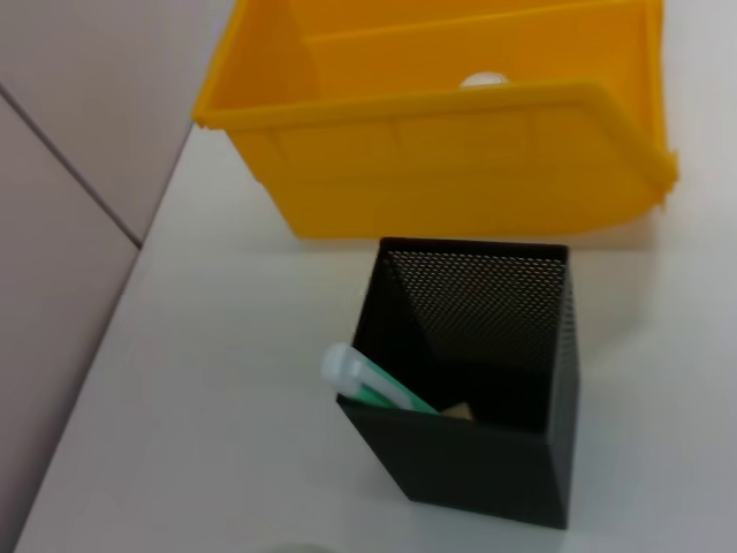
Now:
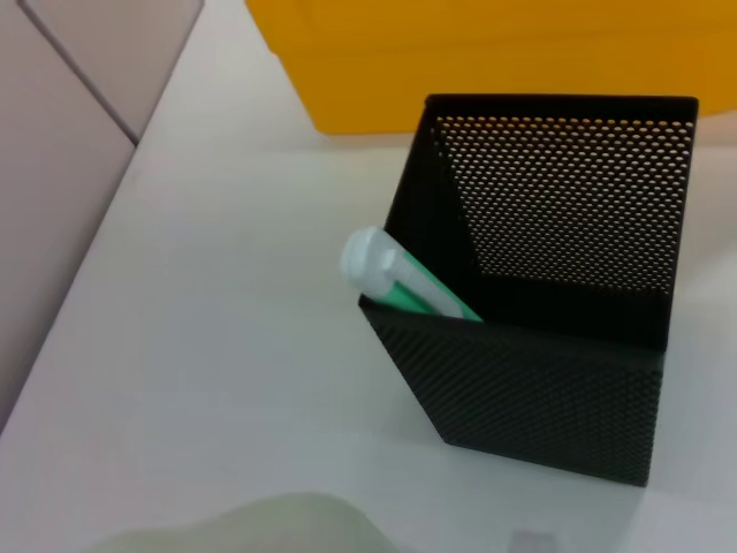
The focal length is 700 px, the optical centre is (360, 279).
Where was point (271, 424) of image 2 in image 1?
[264, 490]
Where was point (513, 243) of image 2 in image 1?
[455, 336]
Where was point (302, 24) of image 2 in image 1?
[282, 163]
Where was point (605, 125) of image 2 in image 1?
[508, 260]
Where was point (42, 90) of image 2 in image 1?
[64, 214]
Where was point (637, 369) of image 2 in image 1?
[532, 444]
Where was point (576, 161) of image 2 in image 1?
[493, 282]
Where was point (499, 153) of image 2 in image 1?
[437, 275]
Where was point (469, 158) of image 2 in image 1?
[415, 278]
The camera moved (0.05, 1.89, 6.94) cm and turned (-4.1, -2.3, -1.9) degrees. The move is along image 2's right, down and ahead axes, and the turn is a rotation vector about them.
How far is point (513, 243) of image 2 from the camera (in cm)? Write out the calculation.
Match in image 1: (455, 336)
Lens distortion: small
Without the rotation = (455, 336) rotated by (4.1, 2.3, 1.9) degrees = (482, 290)
Shift in y = 290 - 243 = 47 px
Pixels from centre = 290 - 279 = 11 px
Depth = (focal length × move down - pixels from centre × move ahead) / shift = (700 × 1.89 - 11 × 6.94) / 47 = (1323 - 76.34) / 47 = 1246.66 / 47 = 26.5 cm
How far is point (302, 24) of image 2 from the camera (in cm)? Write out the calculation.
Match in image 1: (282, 163)
Lens distortion: small
Without the rotation = (282, 163) rotated by (4.1, 2.3, 1.9) degrees = (314, 109)
Shift in y = 109 - 24 = 85 px
Pixels from centre = 109 - 279 = -170 px
Depth = (focal length × move down - pixels from centre × move ahead) / shift = (700 × 1.89 - (-170) × 6.94) / 85 = (1323 - (-1179.8)) / 85 = 2502.8 / 85 = 29.4 cm
